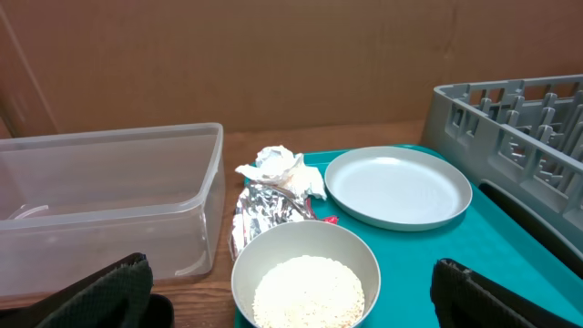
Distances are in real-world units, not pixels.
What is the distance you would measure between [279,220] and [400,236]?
14.0 cm

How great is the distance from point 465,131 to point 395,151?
100 millimetres

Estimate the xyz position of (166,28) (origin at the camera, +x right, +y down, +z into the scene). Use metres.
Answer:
(-0.229, -0.246, 0.529)

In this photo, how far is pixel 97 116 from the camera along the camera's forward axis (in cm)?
60.7

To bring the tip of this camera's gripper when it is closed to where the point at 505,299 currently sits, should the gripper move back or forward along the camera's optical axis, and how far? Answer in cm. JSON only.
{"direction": "back", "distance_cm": 2.9}

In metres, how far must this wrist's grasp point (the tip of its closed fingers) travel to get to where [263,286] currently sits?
0.197

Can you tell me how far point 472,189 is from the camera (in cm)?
37.8

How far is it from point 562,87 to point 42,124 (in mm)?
1018

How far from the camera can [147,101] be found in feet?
1.948

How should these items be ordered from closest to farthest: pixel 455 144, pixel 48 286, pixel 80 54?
1. pixel 48 286
2. pixel 455 144
3. pixel 80 54

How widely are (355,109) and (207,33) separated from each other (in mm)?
322

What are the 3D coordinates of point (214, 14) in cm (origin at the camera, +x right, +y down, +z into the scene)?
(-13.9, -26.7, 52.0)

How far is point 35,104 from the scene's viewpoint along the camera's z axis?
0.593 meters

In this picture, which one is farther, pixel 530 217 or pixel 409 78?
pixel 409 78

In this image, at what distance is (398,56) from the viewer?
0.568m

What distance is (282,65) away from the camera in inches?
22.30

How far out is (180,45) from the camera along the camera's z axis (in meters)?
0.543

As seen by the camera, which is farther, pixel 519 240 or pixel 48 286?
pixel 519 240

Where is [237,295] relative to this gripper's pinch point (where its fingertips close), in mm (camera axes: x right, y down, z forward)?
(-42, 67, 131)

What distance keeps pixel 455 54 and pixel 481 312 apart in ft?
2.040

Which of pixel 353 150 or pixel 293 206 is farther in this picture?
pixel 353 150

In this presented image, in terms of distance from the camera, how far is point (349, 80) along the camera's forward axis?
0.586m

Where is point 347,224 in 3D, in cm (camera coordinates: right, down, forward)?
(6.5, 7.2, 35.6)

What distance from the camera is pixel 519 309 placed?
2.45 inches

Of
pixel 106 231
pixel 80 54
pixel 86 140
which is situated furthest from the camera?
pixel 80 54

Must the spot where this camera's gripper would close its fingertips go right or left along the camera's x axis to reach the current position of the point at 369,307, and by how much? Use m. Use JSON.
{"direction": "right", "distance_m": 0.058}

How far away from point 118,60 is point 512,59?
0.767 meters
